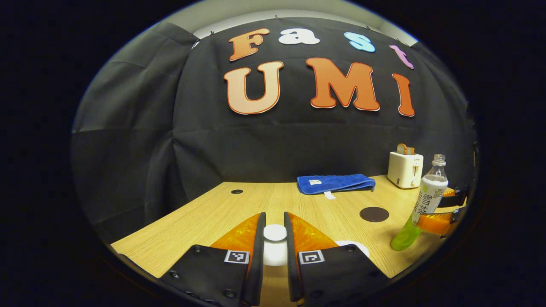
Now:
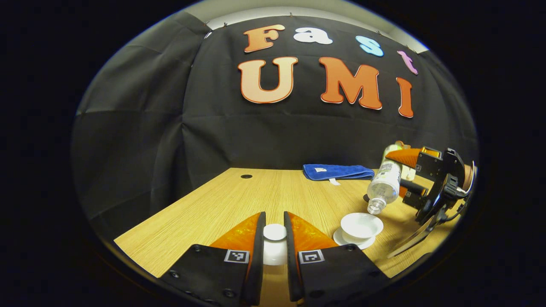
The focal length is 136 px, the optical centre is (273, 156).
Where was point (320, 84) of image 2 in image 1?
[309, 88]
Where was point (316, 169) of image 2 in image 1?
[311, 182]
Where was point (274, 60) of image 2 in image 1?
[258, 67]
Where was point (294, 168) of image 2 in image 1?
[288, 180]
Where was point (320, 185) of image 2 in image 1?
[314, 200]
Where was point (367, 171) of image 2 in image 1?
[367, 181]
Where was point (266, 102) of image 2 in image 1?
[254, 112]
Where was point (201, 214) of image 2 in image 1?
[185, 232]
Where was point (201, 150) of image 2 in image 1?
[193, 164]
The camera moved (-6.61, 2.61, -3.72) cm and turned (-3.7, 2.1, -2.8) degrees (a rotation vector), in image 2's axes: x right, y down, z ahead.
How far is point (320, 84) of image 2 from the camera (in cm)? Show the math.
Match in image 1: (309, 88)
Lens distortion: too large to triangulate
Depth: about 54.1 cm
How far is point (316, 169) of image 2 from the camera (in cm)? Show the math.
Match in image 1: (311, 182)
Lens distortion: small
Without the rotation = (311, 182) rotated by (3.7, -2.1, 2.8) degrees = (304, 174)
Parallax in x = 304 - 316 = -12 px
Pixels from centre = 304 - 273 = 31 px
Depth = (focal length * move right - pixels from centre * move ahead) / parallax = (136 * (-6.61) - 31 * (-3.72)) / (-12) = (-898.96 - (-115.32)) / (-12) = -783.64 / (-12) = 65.3 cm
